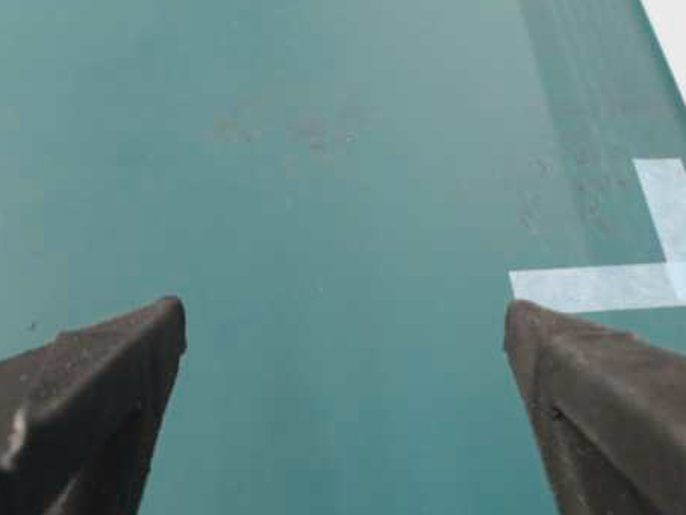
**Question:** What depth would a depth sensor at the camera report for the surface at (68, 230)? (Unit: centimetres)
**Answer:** 32.0 centimetres

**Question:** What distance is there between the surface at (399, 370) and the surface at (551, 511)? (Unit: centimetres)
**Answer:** 6.0 centimetres

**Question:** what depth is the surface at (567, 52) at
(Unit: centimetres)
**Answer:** 39.7 centimetres

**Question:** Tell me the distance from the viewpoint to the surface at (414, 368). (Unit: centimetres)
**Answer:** 29.6 centimetres

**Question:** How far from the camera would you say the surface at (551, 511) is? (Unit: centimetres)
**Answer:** 26.9 centimetres

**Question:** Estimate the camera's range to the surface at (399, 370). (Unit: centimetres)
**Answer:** 29.5 centimetres

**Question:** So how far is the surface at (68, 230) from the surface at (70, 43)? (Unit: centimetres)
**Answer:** 9.7 centimetres

